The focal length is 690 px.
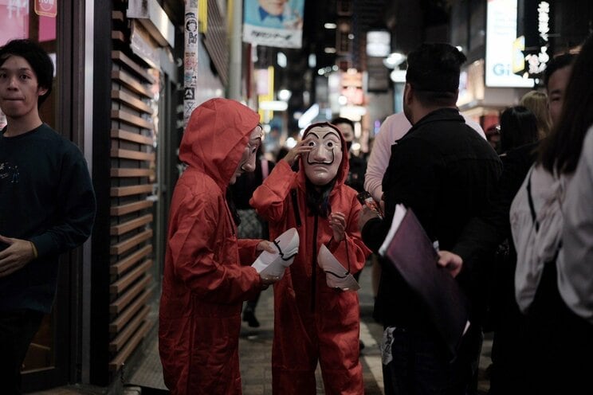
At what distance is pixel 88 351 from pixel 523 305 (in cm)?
387

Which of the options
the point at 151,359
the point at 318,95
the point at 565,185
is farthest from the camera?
the point at 318,95

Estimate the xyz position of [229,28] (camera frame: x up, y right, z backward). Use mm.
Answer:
(3716, -1478, -15047)

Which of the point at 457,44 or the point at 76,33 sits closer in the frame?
the point at 76,33

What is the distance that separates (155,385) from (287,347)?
152 centimetres

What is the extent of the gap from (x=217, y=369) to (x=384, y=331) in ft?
3.15

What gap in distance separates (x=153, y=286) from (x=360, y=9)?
35434mm

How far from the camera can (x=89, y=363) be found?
529 centimetres

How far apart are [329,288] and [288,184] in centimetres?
77

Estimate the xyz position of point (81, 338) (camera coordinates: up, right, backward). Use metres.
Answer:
(-1.08, -1.64, -5.24)

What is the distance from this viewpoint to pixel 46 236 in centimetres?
333

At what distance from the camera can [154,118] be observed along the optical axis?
742 cm

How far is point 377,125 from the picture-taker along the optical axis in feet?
115

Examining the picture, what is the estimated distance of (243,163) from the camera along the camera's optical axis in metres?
4.00

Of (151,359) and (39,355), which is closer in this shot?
(39,355)

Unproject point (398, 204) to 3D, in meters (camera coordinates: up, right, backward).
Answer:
(-0.03, 0.43, -2.91)

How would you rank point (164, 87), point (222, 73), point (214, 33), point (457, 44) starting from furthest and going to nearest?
1. point (457, 44)
2. point (222, 73)
3. point (214, 33)
4. point (164, 87)

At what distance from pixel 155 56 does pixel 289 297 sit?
9.76 feet

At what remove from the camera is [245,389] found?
5.94 m

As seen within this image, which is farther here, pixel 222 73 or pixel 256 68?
pixel 256 68

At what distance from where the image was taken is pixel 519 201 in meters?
2.45

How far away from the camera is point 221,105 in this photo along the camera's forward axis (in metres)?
3.89

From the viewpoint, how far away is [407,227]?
8.28ft
